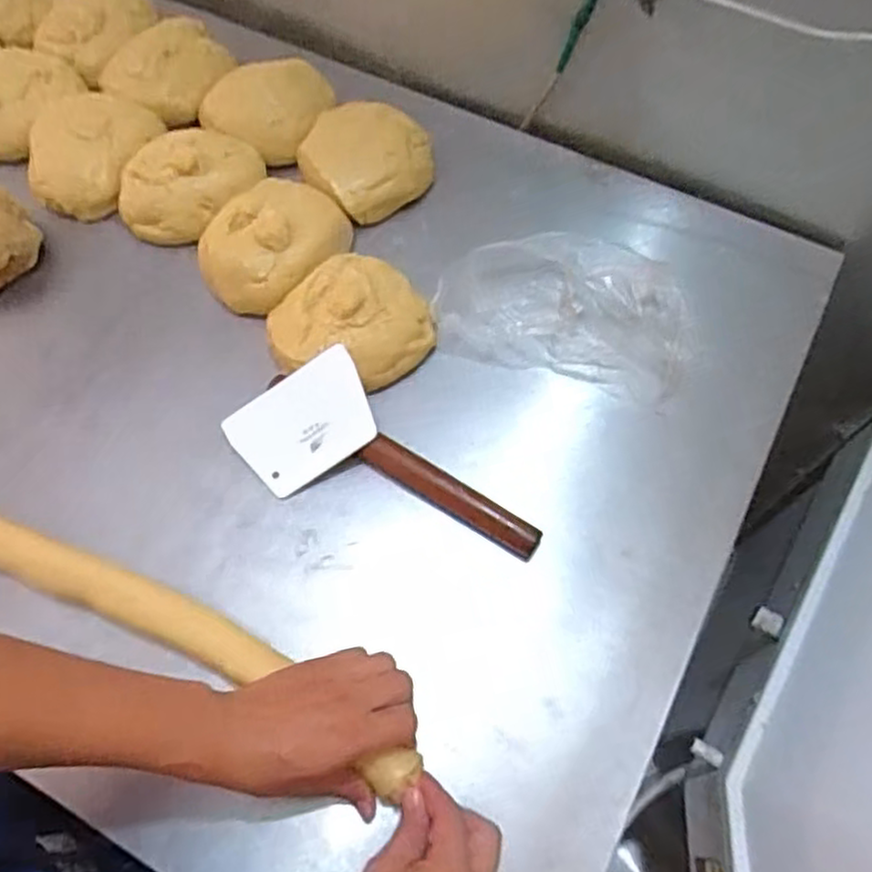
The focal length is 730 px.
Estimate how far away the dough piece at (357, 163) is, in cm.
78.8
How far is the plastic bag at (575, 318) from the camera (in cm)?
69.3
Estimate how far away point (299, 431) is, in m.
0.65
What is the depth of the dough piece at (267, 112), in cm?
81.9
